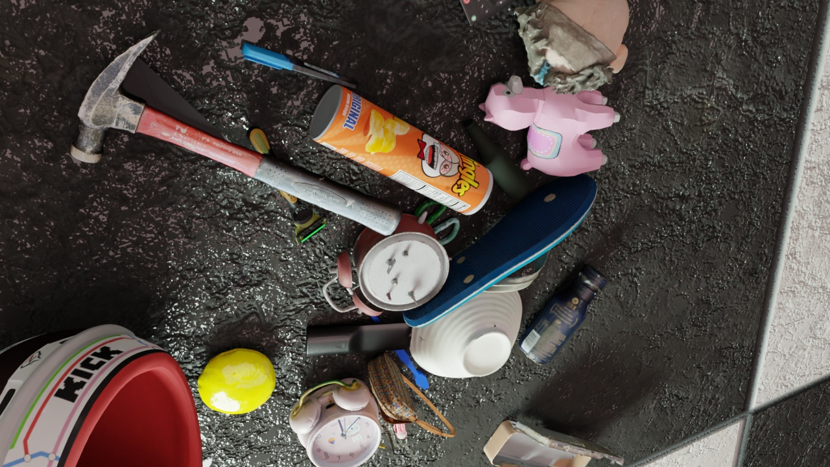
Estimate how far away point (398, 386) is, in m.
0.814
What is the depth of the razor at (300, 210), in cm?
65.0
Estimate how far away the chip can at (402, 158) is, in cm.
66.1
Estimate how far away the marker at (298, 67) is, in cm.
60.2
